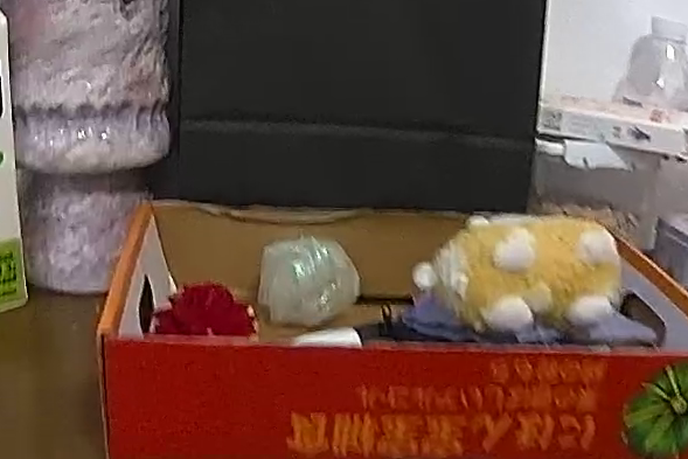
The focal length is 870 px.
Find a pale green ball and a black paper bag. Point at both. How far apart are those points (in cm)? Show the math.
Pale green ball: at (306, 279), depth ≈ 54.9 cm
Black paper bag: at (365, 26), depth ≈ 56.0 cm
Offset across the image ≈ 17.9 cm
Depth offset = 56.0 - 54.9 = 1.1 cm
Straight-line distance = √(offset across the image² + depth offset²) = √(17.9² + 1.1²) = 17.9 cm
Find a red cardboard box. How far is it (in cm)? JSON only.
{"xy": [417, 417], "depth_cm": 40.4}
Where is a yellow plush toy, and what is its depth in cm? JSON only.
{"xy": [522, 273], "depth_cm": 40.8}
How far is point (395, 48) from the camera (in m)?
0.566
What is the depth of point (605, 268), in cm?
41.7
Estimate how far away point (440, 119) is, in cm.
58.4
